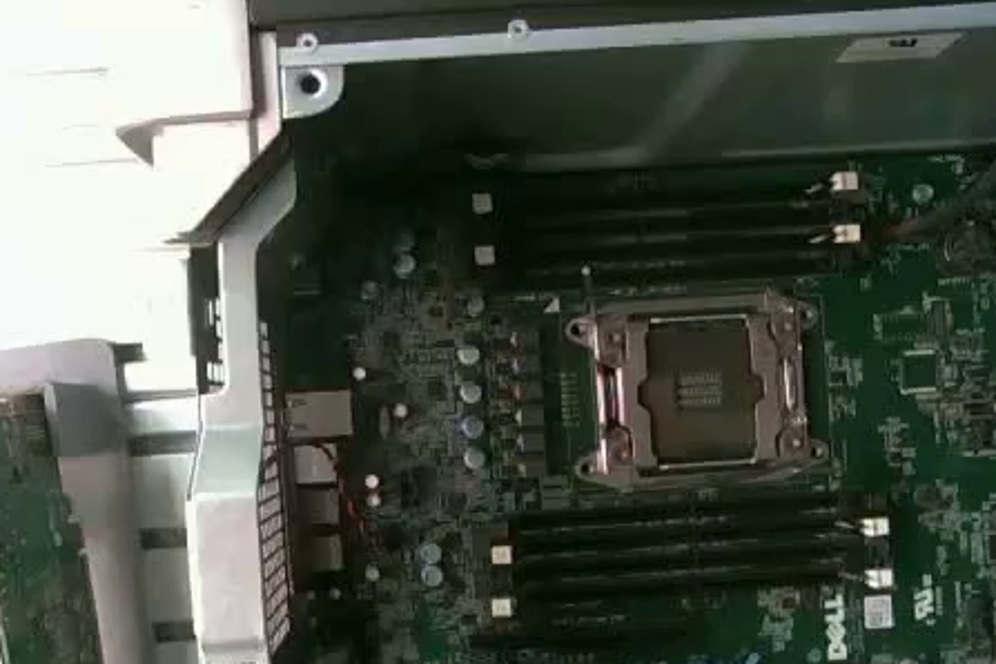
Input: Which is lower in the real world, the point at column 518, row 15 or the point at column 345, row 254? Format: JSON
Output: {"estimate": "point at column 345, row 254"}
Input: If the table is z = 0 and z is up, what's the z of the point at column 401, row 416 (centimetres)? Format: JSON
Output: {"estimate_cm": 2.0}
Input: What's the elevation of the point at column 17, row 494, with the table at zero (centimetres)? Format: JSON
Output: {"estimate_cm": 6.0}
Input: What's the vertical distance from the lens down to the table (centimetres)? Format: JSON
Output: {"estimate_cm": 36.7}
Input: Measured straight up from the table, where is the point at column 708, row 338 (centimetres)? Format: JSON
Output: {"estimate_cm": 1.8}
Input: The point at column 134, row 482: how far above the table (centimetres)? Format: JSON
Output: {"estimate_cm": 0.0}
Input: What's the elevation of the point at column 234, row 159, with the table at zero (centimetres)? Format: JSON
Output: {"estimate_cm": 16.2}
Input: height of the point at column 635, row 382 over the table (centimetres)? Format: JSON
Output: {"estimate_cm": 2.0}
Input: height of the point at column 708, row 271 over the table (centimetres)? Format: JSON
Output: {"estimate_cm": 1.7}
